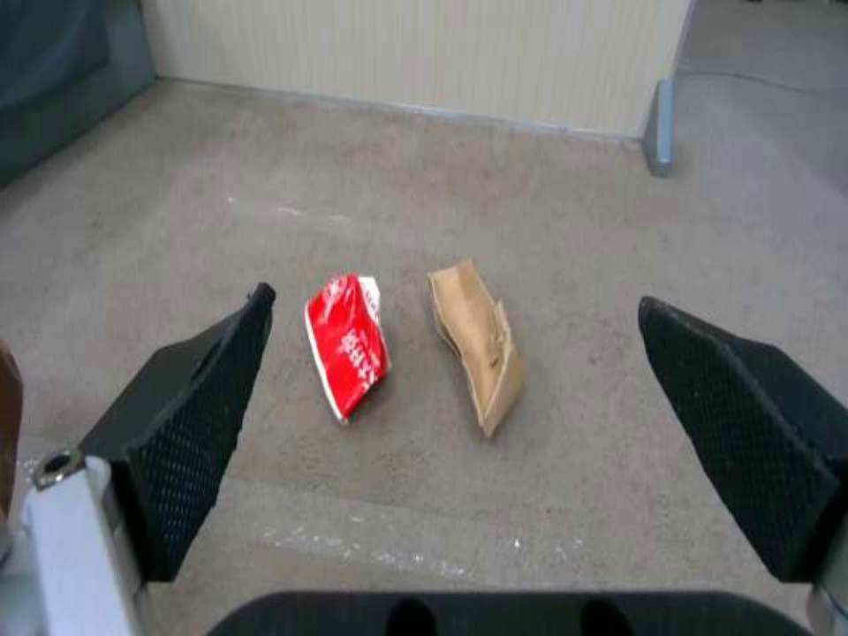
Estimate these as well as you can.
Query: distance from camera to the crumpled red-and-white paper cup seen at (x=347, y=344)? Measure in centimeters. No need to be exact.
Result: 51 cm
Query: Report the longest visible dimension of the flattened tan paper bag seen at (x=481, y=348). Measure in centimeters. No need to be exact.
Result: 19 cm
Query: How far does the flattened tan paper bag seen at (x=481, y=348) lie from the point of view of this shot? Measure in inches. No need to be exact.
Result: 21 in
